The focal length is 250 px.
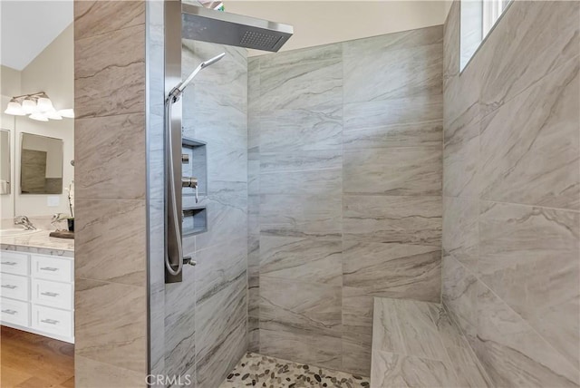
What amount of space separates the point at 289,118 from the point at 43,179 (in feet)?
8.33

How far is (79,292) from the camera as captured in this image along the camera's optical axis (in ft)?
3.81

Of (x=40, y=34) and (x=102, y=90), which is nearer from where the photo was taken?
(x=102, y=90)

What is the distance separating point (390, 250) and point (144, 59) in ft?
5.54

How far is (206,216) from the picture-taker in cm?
152

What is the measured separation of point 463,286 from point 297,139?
131 centimetres

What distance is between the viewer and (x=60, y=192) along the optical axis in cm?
250

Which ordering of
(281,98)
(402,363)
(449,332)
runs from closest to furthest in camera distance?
1. (402,363)
2. (449,332)
3. (281,98)

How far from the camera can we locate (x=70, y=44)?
2.40 m

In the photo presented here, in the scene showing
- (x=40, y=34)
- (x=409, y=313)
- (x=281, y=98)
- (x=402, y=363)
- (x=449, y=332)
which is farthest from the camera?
(x=40, y=34)

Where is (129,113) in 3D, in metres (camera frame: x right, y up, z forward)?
(-0.68, 0.34, 1.06)

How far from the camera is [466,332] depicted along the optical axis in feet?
3.64

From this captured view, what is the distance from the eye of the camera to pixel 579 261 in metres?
0.50

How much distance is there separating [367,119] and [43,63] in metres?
3.13

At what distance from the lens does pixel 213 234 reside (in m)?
1.59

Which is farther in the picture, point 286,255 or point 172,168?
point 286,255

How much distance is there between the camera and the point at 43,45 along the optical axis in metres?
2.42

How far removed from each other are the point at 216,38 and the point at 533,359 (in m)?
1.76

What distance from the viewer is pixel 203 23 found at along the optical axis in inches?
48.3

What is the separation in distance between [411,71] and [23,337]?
3.73m

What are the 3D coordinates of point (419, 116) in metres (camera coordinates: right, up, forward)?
(0.82, 0.49, 1.60)

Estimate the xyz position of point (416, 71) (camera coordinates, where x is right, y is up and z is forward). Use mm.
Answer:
(804, 781, 1593)

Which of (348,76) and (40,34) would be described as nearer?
(348,76)
